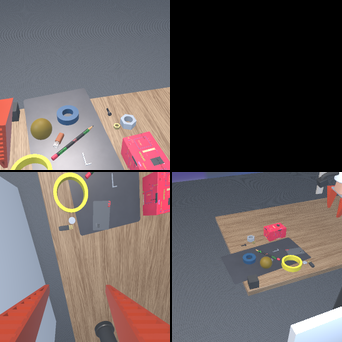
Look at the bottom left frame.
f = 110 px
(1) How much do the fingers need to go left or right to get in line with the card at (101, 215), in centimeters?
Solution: 7.4 to the right
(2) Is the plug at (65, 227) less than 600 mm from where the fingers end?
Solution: Yes.
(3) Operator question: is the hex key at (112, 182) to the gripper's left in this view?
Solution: No.
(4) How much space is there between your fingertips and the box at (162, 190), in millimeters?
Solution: 348
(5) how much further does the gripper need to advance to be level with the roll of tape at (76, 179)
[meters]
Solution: 0.244
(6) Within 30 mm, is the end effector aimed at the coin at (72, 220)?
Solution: No.
